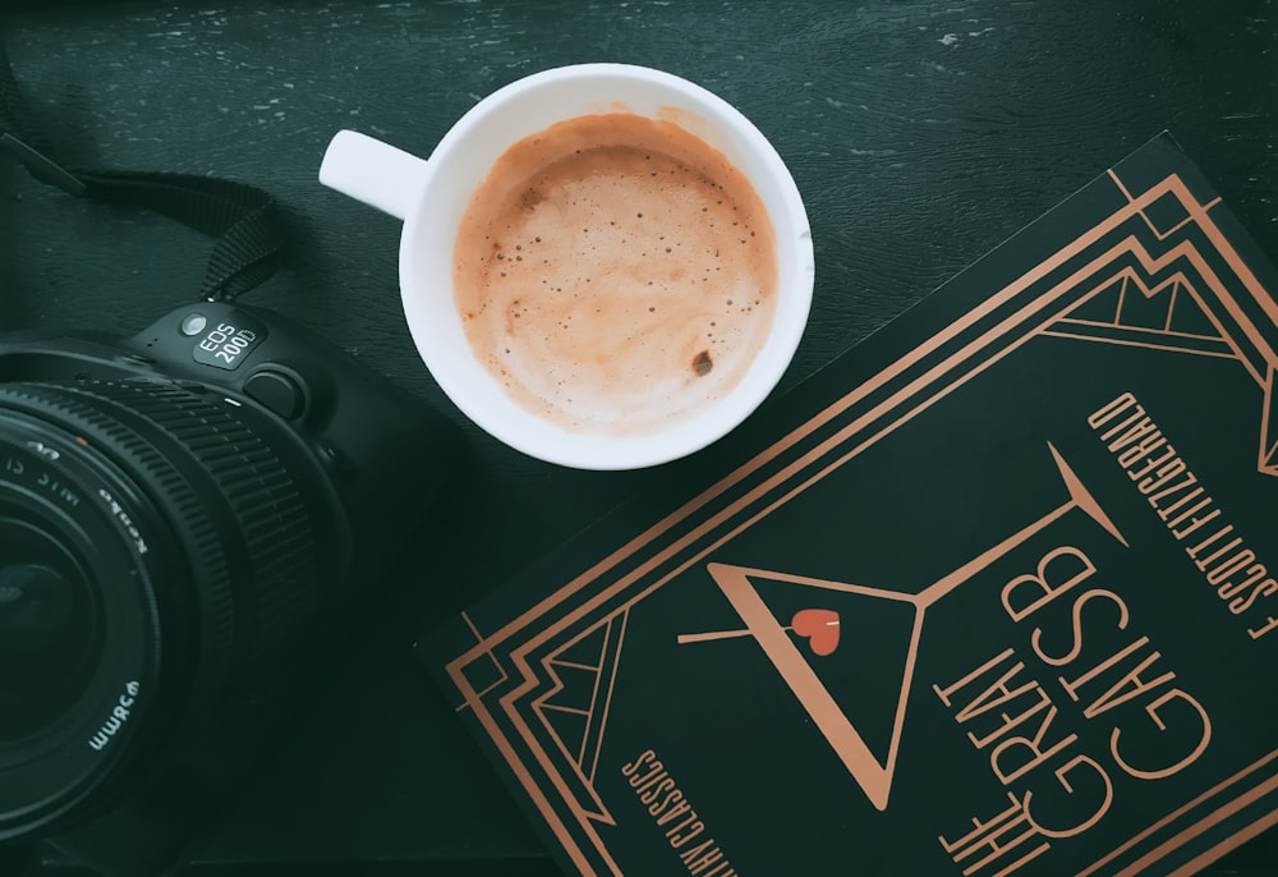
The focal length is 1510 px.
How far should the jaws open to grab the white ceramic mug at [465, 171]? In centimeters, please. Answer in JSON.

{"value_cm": 8.0}

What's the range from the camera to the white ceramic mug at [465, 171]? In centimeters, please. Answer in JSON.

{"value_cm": 31.2}

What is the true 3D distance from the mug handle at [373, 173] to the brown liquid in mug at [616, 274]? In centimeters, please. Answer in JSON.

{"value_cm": 5.5}

